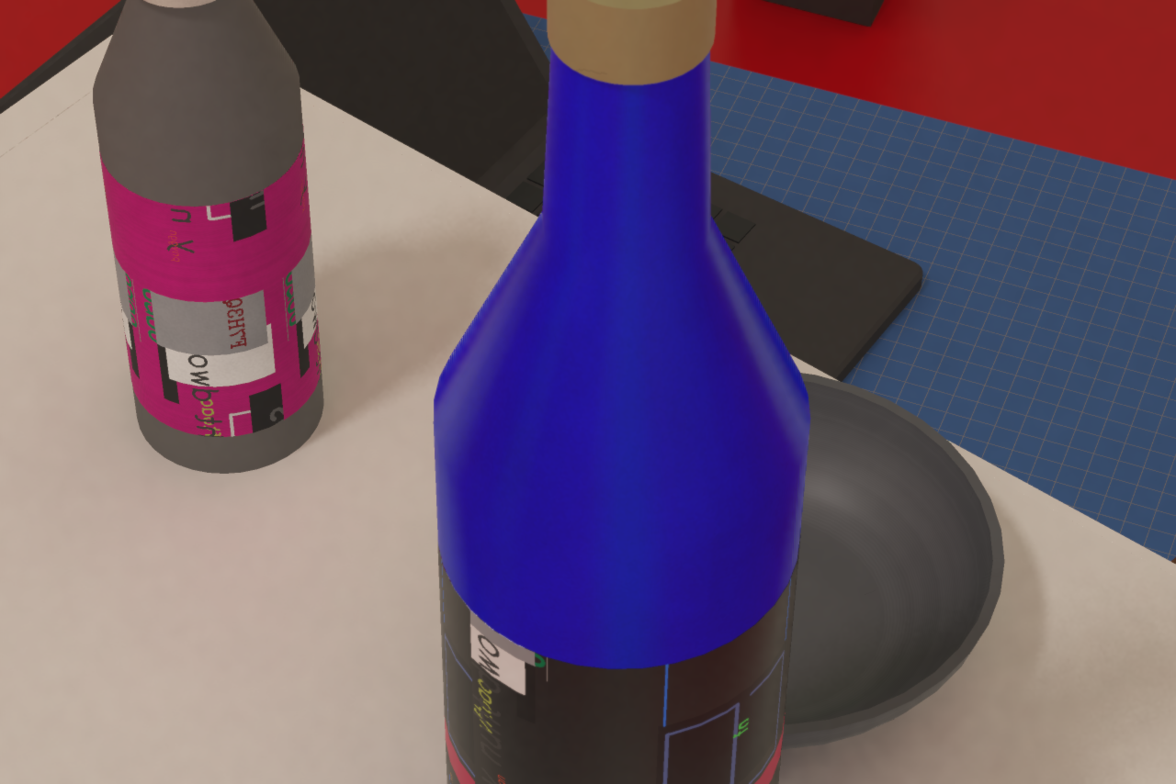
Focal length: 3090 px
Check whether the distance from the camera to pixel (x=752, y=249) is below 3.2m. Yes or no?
Yes.
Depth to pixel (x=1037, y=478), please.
1.41m.
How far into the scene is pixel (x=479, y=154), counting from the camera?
1.52m.
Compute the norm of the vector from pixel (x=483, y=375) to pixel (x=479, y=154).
0.92m.
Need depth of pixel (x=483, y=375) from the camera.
0.60m.
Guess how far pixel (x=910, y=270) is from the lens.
1.48m.
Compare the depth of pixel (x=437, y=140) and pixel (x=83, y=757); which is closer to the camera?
Pixel (x=83, y=757).
